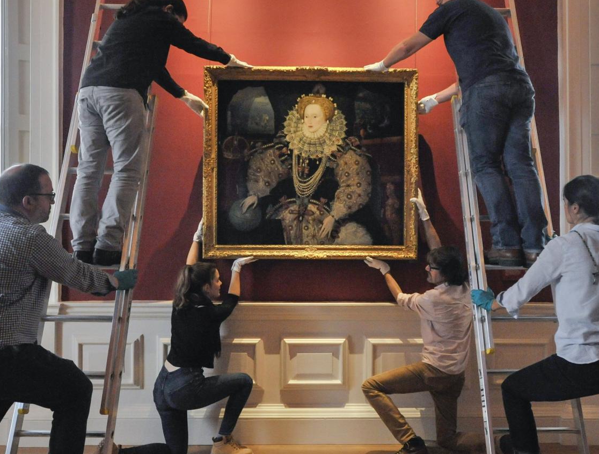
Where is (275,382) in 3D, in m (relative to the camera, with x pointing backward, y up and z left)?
(-3.58, -0.93, 0.15)

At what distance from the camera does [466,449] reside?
3.24 meters

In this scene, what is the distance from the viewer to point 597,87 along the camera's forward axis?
11.8 feet

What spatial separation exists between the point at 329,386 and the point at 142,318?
118 cm

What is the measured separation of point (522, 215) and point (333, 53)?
163cm

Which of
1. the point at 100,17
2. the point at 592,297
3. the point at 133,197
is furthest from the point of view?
the point at 100,17

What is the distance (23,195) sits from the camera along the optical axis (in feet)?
7.46

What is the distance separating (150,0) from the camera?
2875mm

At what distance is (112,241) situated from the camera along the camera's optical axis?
8.66ft

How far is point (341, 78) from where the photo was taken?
359 centimetres

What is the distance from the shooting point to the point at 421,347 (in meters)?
3.57

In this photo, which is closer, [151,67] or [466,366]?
[151,67]

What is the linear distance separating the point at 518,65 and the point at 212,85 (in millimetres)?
1726

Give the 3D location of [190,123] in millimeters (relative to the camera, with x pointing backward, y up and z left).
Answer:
(-3684, 634, 665)

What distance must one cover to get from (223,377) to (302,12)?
222 centimetres

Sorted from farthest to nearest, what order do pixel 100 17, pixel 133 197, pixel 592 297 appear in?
pixel 100 17, pixel 133 197, pixel 592 297

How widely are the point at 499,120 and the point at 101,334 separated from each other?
8.27 ft

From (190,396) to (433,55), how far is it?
8.06 feet

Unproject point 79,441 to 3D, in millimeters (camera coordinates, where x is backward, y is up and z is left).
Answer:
(-2279, -813, 834)

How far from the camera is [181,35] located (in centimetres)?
292

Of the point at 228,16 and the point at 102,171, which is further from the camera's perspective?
the point at 228,16

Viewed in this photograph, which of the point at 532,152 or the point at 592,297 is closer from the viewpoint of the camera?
the point at 592,297

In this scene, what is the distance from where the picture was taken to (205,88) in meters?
3.57
